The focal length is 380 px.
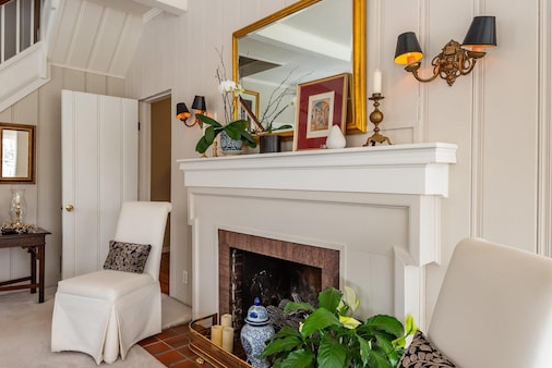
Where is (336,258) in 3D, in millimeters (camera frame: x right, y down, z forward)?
(318, 396, 2011)

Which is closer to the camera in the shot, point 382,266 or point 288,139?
point 382,266

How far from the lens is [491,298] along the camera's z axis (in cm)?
106

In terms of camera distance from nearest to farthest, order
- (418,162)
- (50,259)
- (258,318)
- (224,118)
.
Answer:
(418,162)
(258,318)
(224,118)
(50,259)

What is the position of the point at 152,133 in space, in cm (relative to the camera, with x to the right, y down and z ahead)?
(-167, -68, 499)

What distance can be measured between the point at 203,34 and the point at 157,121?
2.34m

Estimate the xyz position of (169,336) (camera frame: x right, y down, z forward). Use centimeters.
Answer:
(-80, 115, 279)

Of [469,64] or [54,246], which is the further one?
[54,246]

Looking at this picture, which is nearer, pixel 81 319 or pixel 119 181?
pixel 81 319

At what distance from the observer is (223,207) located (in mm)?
2713

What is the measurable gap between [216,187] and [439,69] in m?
1.62

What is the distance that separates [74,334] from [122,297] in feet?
1.32

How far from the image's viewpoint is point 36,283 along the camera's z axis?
365 cm

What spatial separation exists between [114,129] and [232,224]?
2.28 metres

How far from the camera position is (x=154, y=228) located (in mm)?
2889

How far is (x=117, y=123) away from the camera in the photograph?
412 centimetres

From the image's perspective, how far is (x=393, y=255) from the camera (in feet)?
5.74

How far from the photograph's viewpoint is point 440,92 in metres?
1.77

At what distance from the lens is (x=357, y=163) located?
182 centimetres

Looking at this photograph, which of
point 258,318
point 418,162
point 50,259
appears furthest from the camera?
point 50,259

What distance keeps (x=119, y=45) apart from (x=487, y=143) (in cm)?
392

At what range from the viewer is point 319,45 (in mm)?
2259

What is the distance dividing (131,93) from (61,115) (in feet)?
2.78
